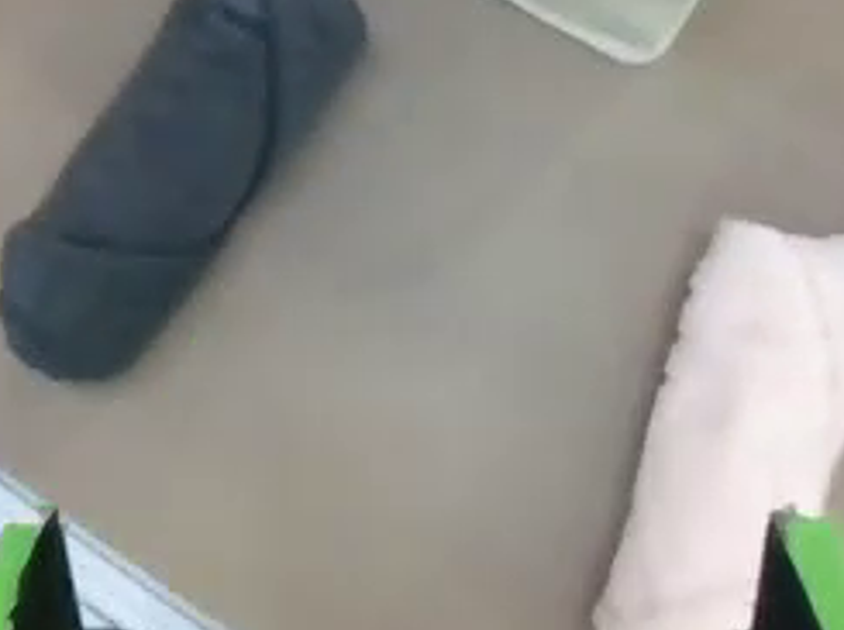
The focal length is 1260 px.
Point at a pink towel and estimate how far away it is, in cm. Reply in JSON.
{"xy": [752, 418], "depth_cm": 49.4}
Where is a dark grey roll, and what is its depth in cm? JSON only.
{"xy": [263, 32], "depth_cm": 51.7}
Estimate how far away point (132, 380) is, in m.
0.57
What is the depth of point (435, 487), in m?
0.56
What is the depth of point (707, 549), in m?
0.48
